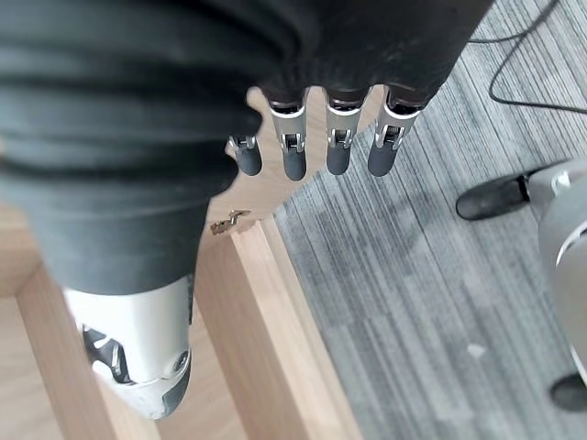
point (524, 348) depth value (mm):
531
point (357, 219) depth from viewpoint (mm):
675
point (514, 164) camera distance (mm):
508
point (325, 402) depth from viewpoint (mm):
700
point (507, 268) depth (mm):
531
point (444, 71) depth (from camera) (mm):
83
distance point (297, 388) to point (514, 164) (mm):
676
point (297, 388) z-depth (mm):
738
